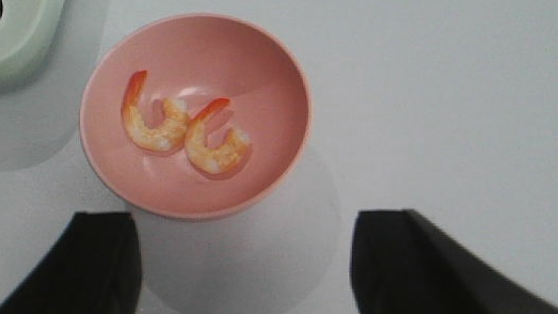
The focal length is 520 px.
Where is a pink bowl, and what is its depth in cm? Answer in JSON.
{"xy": [200, 57], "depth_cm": 35.1}
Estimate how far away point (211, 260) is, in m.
0.32
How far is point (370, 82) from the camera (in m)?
0.38
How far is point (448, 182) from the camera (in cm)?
34.2
